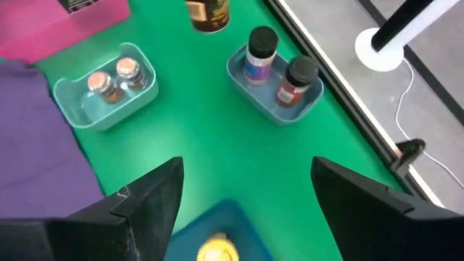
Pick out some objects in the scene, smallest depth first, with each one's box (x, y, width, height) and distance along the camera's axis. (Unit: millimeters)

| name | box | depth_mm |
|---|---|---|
| dark brown jar | [186, 0, 43, 33] | 277 |
| small glass spice bottle | [276, 56, 42, 51] | 345 |
| small glass spice bottle | [244, 26, 34, 60] | 348 |
| small glass spice bottle | [88, 71, 35, 33] | 385 |
| blue plastic tray | [165, 199, 108, 62] | 390 |
| small glass spice bottle | [116, 57, 31, 33] | 393 |
| purple cloth | [0, 61, 104, 157] | 399 |
| blue plastic tray | [53, 43, 105, 87] | 427 |
| blue plastic tray | [227, 46, 97, 79] | 446 |
| pink plastic box | [0, 0, 130, 63] | 477 |

